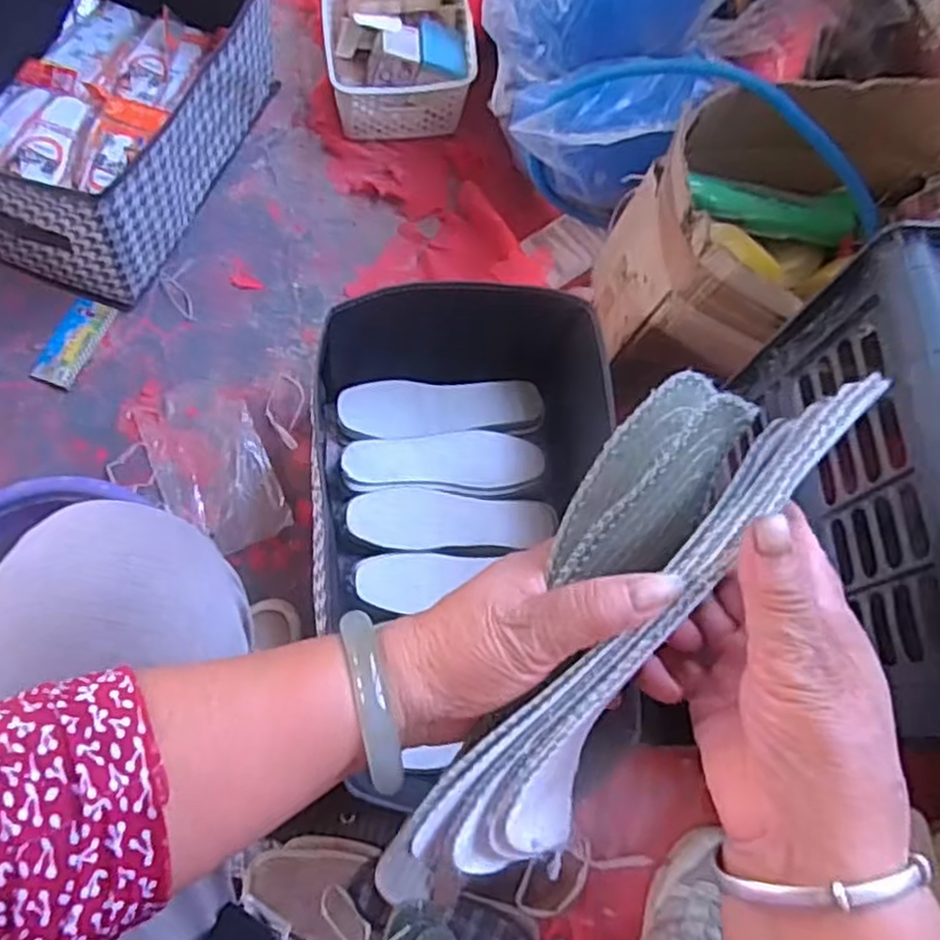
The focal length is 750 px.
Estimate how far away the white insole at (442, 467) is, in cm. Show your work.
Endpoints: (339, 462), (545, 462)
Real span ≈ 22.9 cm
Span in pixels = 545 - 339 = 206 px
Distance from the camera = focal length * real span / span in pixels = 750 * 22.9 / 206 = 83.4 cm
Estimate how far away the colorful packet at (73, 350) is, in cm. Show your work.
Endpoints: (101, 304), (45, 385)
Real span ≈ 12.1 cm
Span in pixels = sqrt((101 - 45)^2 + (385 - 304)^2) = 98 px
Distance from the camera = focal length * real span / span in pixels = 750 * 12.1 / 98 = 92.6 cm
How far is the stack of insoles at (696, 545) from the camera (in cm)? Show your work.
Endpoints: (753, 404), (395, 906)
Real span ≈ 24.7 cm
Span in pixels = sqrt((753 - 395)^2 + (906 - 404)^2) = 617 px
Distance from the camera = focal length * real span / span in pixels = 750 * 24.7 / 617 = 30.0 cm
